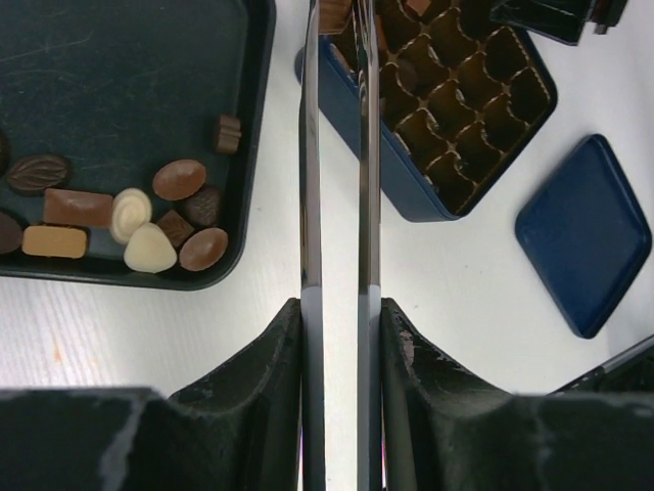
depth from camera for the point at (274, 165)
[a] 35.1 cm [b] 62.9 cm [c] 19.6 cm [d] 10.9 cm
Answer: a
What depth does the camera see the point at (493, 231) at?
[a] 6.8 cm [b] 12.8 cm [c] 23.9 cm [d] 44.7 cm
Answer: d
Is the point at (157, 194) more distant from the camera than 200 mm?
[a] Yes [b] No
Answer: a
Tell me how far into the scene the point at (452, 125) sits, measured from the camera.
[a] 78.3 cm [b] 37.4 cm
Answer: b
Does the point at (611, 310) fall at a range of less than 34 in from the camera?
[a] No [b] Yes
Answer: b
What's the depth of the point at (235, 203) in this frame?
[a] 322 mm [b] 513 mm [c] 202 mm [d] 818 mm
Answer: a
